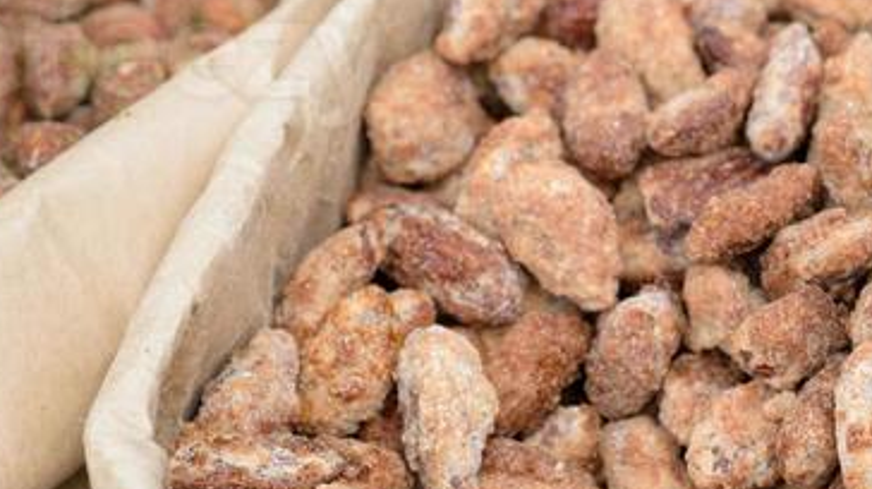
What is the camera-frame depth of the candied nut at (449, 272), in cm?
65.7
